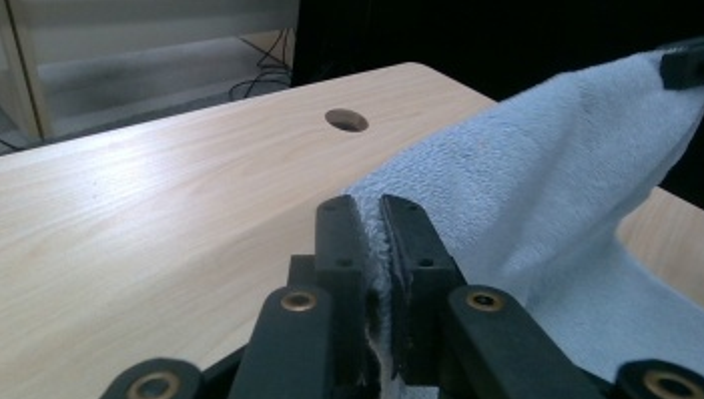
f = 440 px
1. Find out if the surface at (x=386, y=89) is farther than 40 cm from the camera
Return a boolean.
True
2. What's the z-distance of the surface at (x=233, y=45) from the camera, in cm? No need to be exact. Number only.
221
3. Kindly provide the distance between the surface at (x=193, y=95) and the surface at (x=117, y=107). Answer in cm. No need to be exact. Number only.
30
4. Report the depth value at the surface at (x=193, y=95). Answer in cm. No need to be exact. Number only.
175
